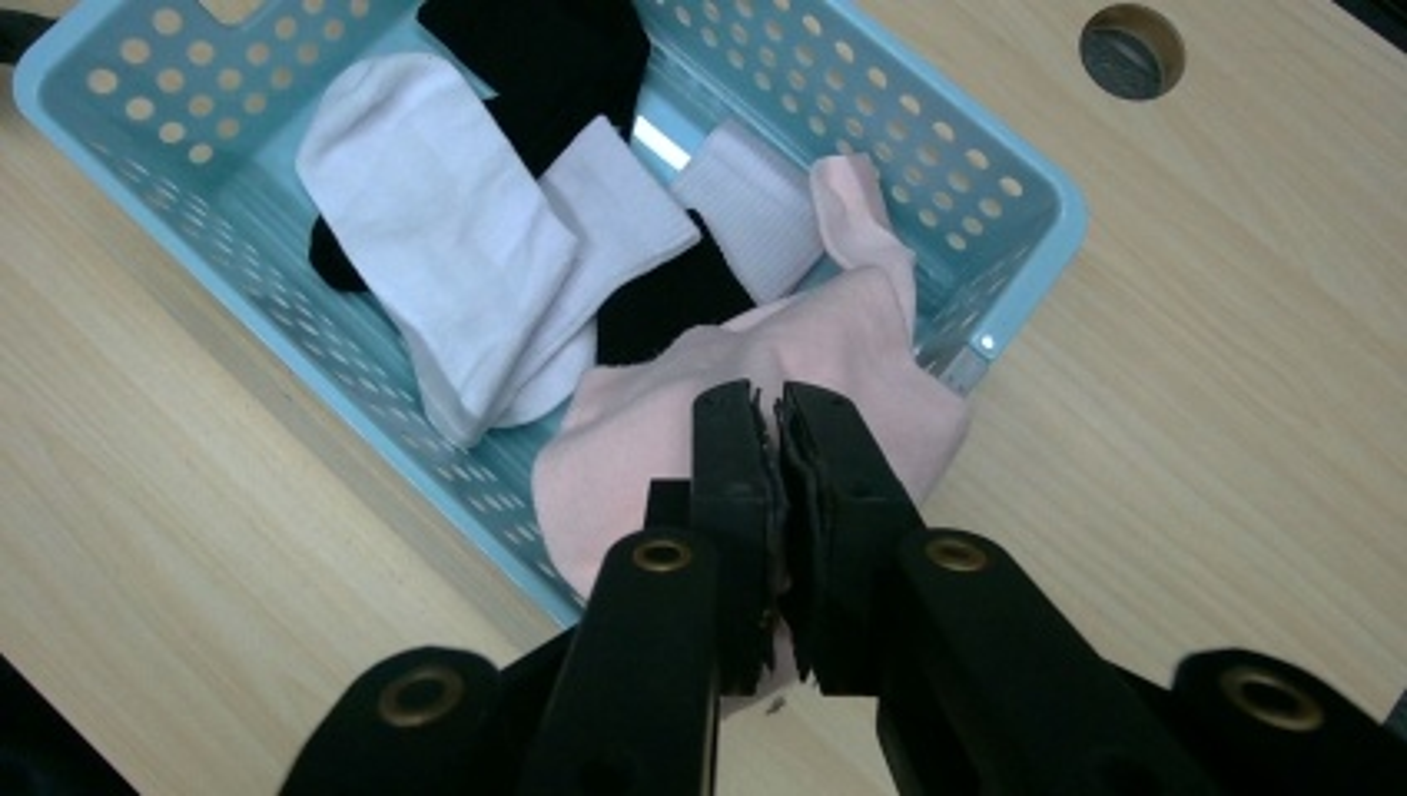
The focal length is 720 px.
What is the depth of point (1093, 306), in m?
0.312
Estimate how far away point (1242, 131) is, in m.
0.325
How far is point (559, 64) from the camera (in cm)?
30.8
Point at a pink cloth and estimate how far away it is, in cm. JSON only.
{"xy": [827, 339], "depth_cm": 14.2}
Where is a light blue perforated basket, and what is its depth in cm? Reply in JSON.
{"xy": [167, 91], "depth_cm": 26.4}
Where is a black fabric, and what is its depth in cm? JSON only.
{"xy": [681, 296], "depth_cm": 28.4}
